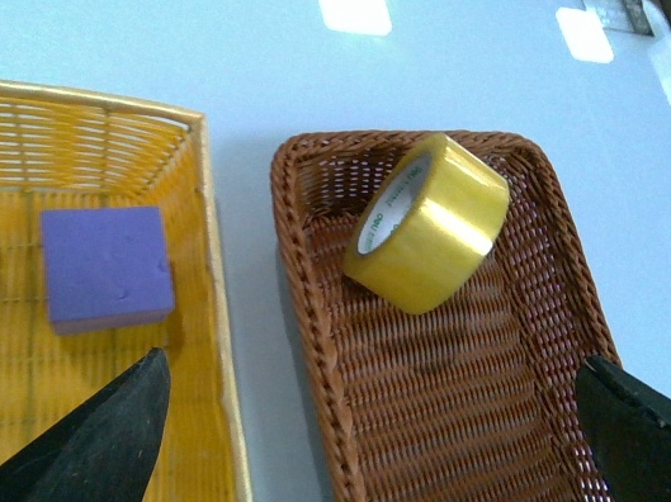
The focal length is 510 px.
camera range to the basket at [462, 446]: 0.371 meters.
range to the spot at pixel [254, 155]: 0.394 meters.
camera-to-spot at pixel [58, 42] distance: 0.360 meters.
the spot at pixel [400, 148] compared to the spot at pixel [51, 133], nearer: The spot at pixel [51, 133].
